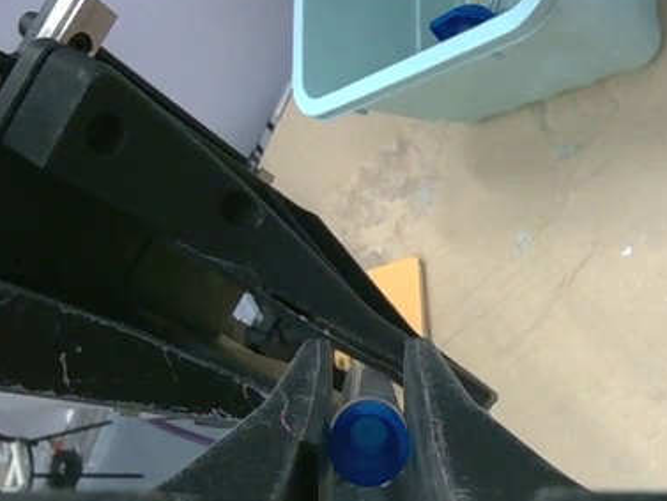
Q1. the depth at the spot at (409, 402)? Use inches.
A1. Approximately 4.4in.

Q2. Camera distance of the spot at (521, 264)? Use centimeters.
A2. Approximately 53.3cm.

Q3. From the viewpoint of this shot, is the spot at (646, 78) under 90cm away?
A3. Yes.

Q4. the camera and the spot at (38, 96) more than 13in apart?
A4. No.

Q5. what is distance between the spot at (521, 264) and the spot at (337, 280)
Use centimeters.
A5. Approximately 38.6cm.

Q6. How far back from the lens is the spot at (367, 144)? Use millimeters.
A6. Approximately 684mm.

